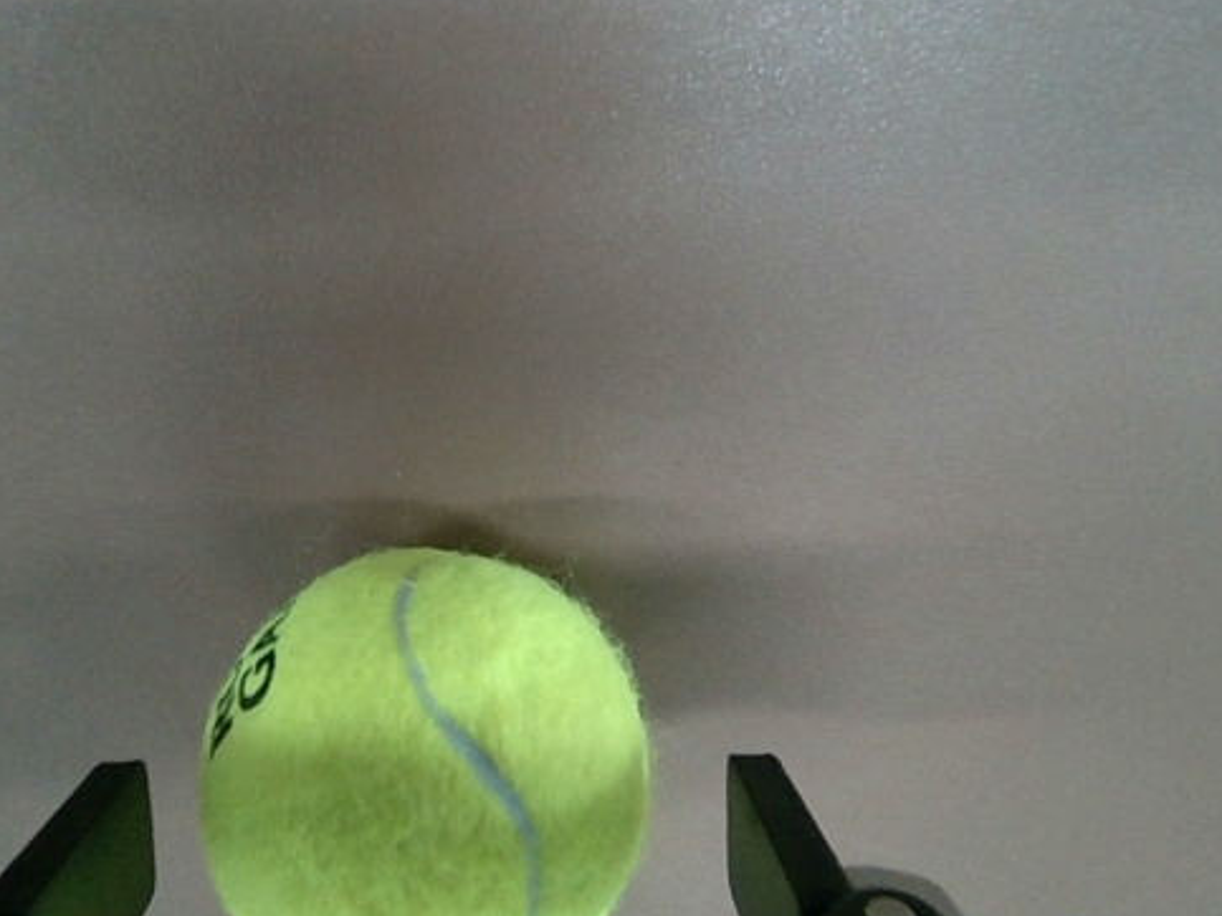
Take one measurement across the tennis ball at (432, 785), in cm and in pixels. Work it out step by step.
Real size ≈ 6.3 cm
Edge pixels: (201, 785), (648, 785)
Size in pixels = 648 − 201 = 447 px
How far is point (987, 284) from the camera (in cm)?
15.0
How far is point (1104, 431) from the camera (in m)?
0.158
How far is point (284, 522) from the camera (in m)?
0.167
